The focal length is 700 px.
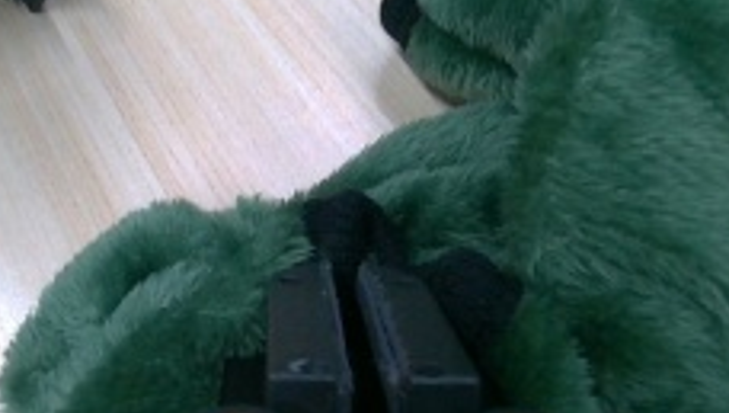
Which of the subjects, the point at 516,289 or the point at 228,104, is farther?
the point at 228,104

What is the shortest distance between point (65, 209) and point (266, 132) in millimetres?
46

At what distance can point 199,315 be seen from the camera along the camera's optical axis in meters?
0.088

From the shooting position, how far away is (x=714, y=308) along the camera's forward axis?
82mm

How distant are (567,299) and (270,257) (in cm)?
3.9

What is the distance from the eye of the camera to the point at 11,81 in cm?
15.9

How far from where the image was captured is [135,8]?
17.1 centimetres

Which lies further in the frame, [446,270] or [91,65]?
[91,65]

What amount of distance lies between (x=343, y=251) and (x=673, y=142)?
0.042 metres

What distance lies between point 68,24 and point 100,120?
3.2 centimetres

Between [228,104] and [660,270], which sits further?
[228,104]

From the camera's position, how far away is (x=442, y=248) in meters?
0.101

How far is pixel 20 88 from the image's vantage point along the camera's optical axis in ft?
0.521

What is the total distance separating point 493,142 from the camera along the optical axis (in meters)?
0.104

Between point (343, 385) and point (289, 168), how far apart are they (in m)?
0.084

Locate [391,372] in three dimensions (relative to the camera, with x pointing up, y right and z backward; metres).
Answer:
(-0.018, 0.003, -0.074)

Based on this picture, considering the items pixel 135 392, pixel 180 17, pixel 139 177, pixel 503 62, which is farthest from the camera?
pixel 180 17

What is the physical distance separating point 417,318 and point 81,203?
0.298 feet

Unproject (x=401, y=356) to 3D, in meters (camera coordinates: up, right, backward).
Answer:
(-0.016, 0.004, -0.075)

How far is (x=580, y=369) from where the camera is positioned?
0.279 ft

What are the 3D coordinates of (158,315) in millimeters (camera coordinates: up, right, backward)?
(-14, -27, -87)

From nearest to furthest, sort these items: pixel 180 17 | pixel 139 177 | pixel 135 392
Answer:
pixel 135 392 → pixel 139 177 → pixel 180 17

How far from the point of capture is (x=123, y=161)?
148 mm
